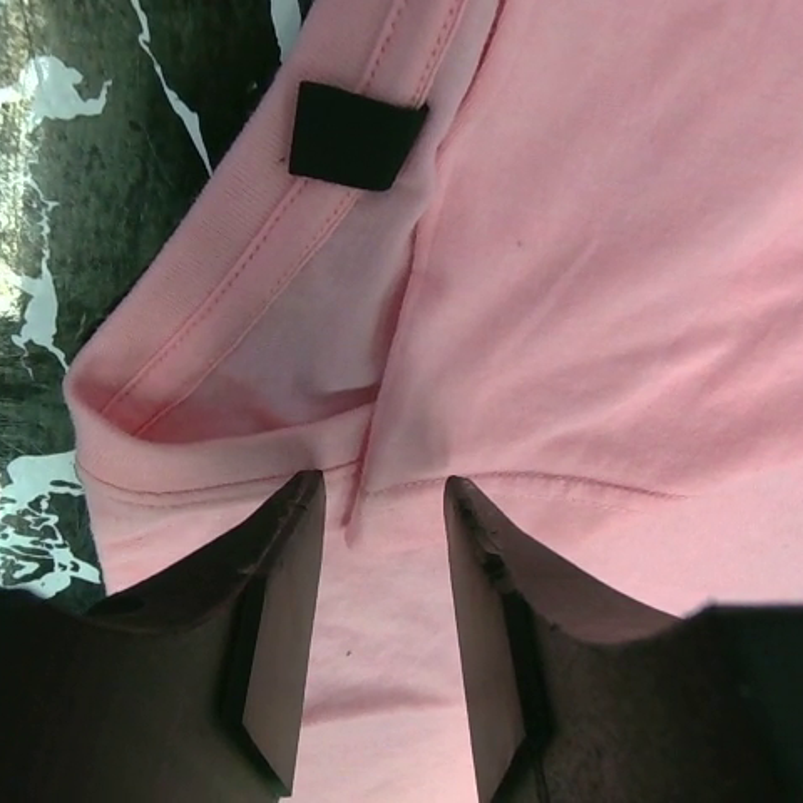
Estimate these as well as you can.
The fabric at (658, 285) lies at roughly 14.6 cm from the camera.
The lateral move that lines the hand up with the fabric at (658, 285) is 6.1 cm to the right.
